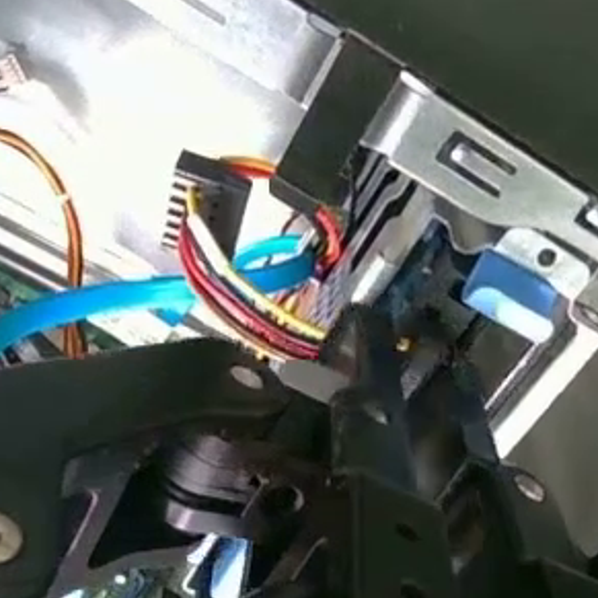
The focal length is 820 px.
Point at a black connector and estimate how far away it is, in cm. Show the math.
Pixel: (225, 190)
Edges: (172, 198), (245, 211)
Apparent span = sqrt((245 - 172)^2 + (211 - 198)^2) = 74 px
Physical span ≈ 1.4 cm
Depth = focal length * physical span / apparent span = 820 * 1.4 / 74 = 15.5 cm
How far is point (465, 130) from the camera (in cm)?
11.9
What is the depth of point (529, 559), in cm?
10.6
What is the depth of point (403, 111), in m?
0.119
